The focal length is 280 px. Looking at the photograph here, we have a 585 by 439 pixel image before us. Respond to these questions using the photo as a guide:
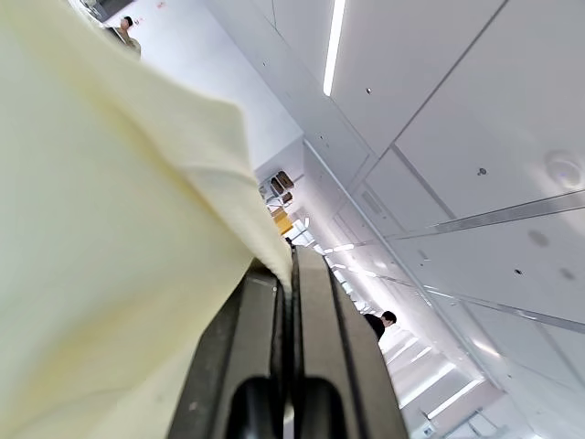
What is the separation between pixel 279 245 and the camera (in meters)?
0.08

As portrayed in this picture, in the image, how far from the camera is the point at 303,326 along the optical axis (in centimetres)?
6.1

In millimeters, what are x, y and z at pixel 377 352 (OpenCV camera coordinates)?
(18, 25, 59)

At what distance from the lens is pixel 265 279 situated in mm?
73

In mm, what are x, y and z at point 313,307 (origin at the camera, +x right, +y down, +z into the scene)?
(5, 17, 64)

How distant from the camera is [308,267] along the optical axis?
0.07 metres

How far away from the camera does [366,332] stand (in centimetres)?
6.2

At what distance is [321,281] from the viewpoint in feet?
0.23

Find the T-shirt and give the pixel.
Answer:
(101, 239)

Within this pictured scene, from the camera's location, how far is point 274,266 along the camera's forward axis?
0.07 meters

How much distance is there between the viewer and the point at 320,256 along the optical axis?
0.08 metres
